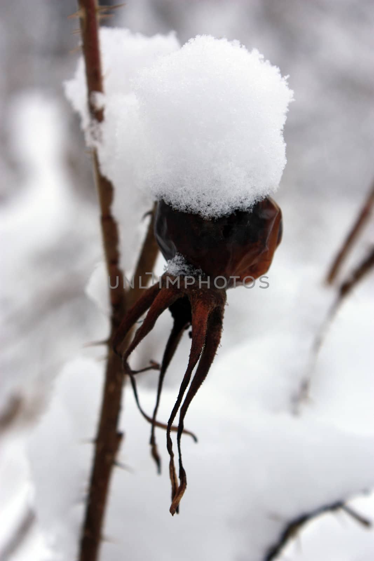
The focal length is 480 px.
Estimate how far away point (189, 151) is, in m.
0.07
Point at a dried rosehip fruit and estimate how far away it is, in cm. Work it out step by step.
Position in the image: (198, 301)
Opposite edges: (171, 512), (232, 213)
Size in pixels = sqrt((232 - 171)^2 + (512 - 213)^2) = 305 px
True size: about 4.4 cm
Distance from the camera = focal length * true size / size in pixels = 480 * 4.4 / 305 = 6.9 cm
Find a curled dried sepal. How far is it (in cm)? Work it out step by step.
Position in the image: (201, 347)
Opposite edges: (171, 513), (174, 277)
Size in pixels = sqrt((174 - 171)^2 + (513 - 277)^2) = 236 px
True size: about 3.5 cm
Distance from the camera = focal length * true size / size in pixels = 480 * 3.5 / 236 = 7.1 cm
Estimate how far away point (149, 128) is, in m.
0.07
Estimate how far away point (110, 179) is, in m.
0.09
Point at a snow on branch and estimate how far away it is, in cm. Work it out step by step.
Position in the image: (189, 119)
Opposite edges: (78, 71), (285, 163)
Size in pixels = sqrt((285 - 78)^2 + (163 - 71)^2) = 227 px
True size: about 3.2 cm
Distance from the camera = focal length * true size / size in pixels = 480 * 3.2 / 227 = 6.8 cm
